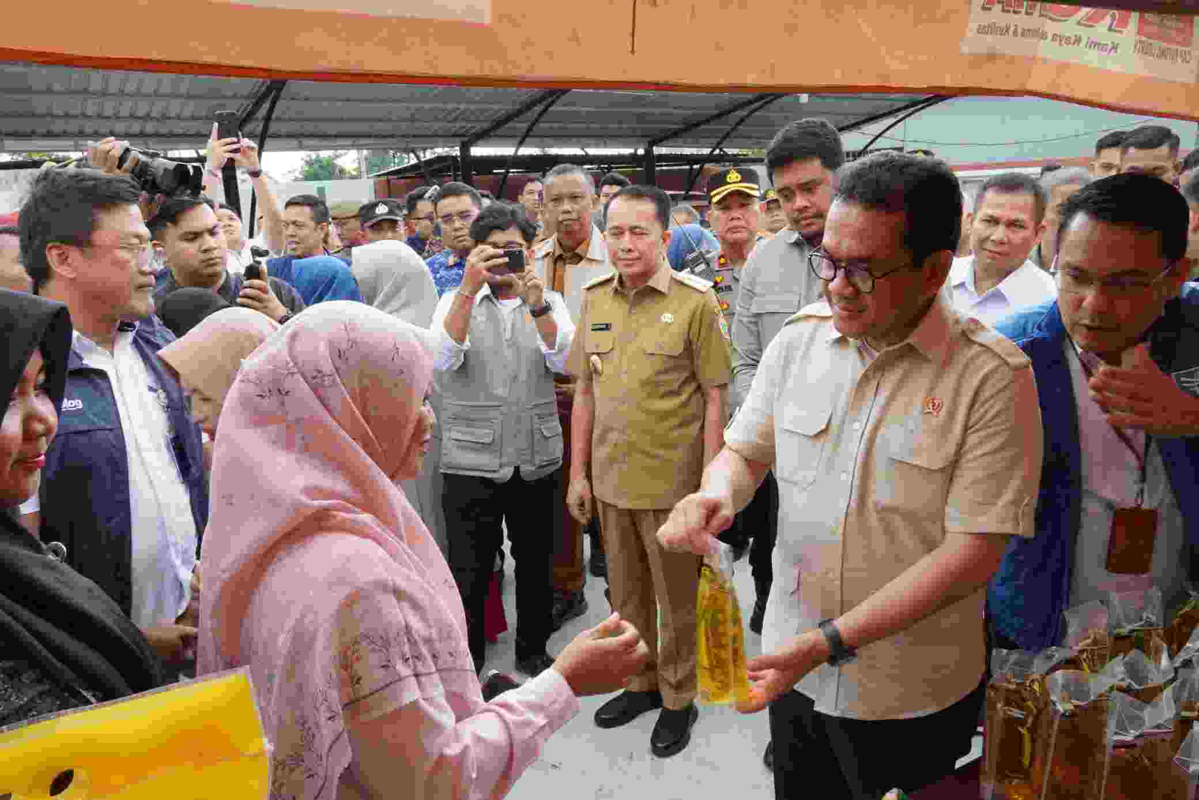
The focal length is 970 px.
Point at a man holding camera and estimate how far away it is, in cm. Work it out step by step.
Location: (501, 426)
Endpoints: (498, 203), (519, 671)
Span in the image = √((519 − 498)² + (671 − 203)²) = 468 px
Physical span ≈ 166.7 cm
Distance = focal length × physical span ÷ span in the image = 970 × 166.7 ÷ 468 = 345.5 cm
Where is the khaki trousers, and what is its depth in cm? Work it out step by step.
Location: (651, 597)
Endpoints: (627, 509), (685, 705)
Span in the image = √((685 − 627)² + (705 − 509)²) = 204 px
Physical span ≈ 67.2 cm
Distance = focal length × physical span ÷ span in the image = 970 × 67.2 ÷ 204 = 319.5 cm
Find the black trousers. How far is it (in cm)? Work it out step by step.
Location: (487, 539)
Endpoints: (494, 481), (518, 656)
Span in the image = √((518 − 494)² + (656 − 481)²) = 177 px
Physical span ≈ 64.4 cm
Distance = focal length × physical span ÷ span in the image = 970 × 64.4 ÷ 177 = 352.9 cm
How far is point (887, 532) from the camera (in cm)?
190.3
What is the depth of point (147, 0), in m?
1.288
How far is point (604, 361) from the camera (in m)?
3.210
